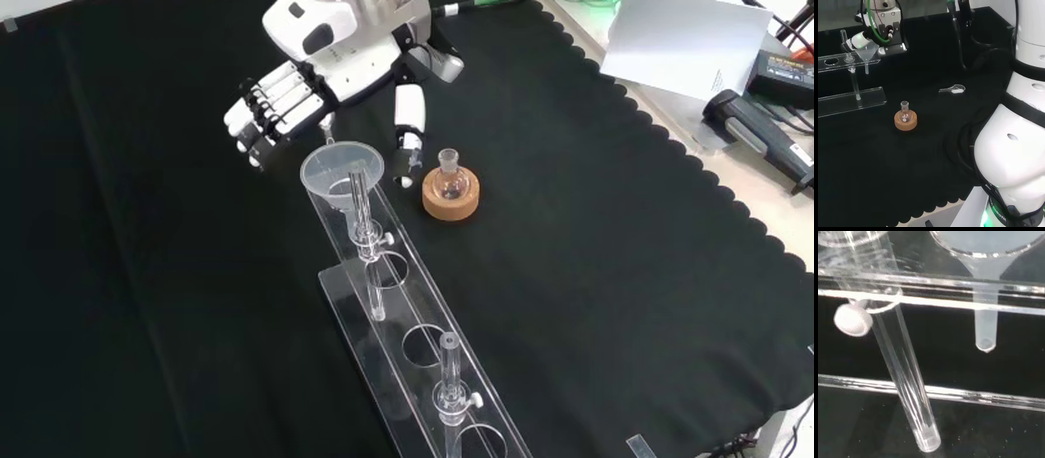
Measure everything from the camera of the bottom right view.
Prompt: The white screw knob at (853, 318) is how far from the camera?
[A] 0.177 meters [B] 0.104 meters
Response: [A]

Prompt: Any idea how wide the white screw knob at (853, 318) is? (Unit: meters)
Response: 0.013 meters

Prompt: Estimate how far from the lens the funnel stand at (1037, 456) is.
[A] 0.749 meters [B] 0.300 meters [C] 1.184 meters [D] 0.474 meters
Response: [B]

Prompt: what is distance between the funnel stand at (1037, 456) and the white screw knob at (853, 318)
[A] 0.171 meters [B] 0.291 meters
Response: [A]

